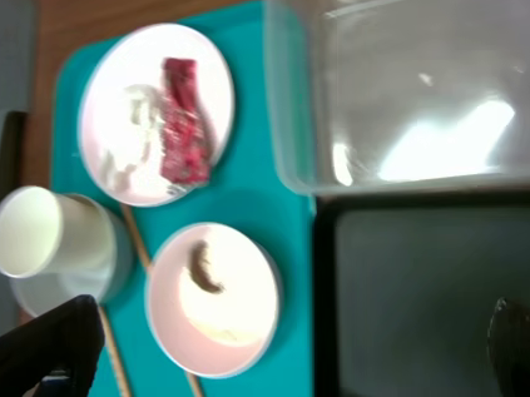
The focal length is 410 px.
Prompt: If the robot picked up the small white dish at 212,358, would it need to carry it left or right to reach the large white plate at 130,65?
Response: Left.

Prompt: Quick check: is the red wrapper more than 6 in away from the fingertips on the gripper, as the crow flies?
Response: Yes.

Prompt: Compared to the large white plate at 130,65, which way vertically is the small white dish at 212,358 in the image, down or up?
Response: Down.

